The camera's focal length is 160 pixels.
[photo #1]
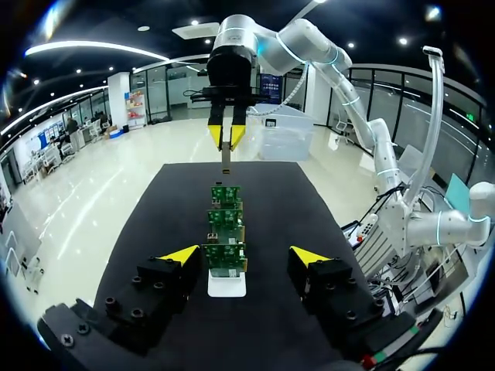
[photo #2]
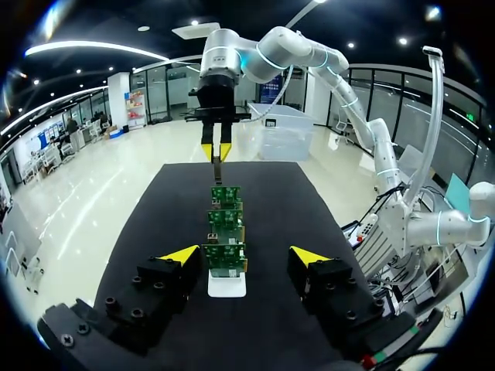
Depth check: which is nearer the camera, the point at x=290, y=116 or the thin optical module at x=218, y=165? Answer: The thin optical module at x=218, y=165 is closer.
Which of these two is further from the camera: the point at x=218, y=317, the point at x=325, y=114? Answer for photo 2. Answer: The point at x=325, y=114 is more distant.
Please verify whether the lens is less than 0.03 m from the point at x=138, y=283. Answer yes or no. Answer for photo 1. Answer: no
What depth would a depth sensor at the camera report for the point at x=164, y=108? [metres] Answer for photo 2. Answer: I'd estimate 4.75 m.
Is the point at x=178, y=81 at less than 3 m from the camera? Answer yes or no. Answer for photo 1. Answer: no
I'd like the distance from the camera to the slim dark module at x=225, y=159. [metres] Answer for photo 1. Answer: Somewhere near 0.25 m.
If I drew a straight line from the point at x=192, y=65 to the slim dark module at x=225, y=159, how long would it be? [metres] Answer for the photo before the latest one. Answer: Around 5.99 m, point to point.
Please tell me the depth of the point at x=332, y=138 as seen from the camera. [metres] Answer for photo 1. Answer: Approximately 4.38 m.
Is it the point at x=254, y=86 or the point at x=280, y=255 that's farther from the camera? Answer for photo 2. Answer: My answer is the point at x=254, y=86.
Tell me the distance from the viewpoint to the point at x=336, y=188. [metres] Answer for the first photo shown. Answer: The depth is 2.07 m.
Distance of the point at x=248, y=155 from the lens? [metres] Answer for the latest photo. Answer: Around 2.72 m.
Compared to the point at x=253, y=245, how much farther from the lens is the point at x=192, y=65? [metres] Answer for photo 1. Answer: by 3.75 m
